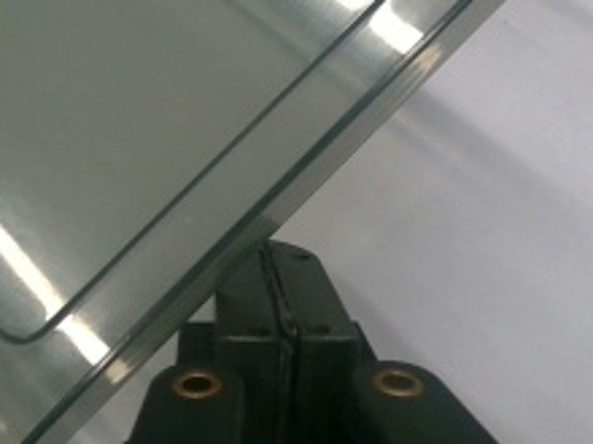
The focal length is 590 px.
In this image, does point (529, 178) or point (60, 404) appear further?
point (529, 178)

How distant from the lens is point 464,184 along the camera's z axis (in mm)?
130

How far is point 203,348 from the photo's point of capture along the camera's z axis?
8.3 cm

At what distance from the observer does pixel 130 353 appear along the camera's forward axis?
0.111 m

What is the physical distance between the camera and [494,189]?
130 millimetres

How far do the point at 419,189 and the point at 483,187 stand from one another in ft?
0.044

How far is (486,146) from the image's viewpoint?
0.134m

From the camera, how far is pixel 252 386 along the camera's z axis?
7.7cm

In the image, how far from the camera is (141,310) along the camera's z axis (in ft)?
0.374

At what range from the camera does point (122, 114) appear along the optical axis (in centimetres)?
14.4

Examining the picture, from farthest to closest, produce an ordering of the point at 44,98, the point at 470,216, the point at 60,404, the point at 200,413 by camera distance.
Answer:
the point at 44,98
the point at 470,216
the point at 60,404
the point at 200,413

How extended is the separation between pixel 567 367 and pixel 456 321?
0.82 inches

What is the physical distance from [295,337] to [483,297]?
0.182 feet

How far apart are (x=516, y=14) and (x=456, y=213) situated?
58mm

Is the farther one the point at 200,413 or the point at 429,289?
the point at 429,289

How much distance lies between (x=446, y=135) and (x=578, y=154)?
0.028 m

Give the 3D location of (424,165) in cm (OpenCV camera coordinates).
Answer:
(2.7, -1.2, 13.1)

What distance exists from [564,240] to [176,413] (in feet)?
0.305

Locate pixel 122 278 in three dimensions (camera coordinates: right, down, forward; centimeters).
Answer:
(-3.7, 1.2, 11.9)

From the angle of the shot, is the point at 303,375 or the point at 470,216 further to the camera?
the point at 470,216

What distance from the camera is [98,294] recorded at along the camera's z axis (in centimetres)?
11.8

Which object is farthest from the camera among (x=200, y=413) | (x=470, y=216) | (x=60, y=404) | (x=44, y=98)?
(x=44, y=98)

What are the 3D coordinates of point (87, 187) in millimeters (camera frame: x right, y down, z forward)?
(-50, -8, 134)
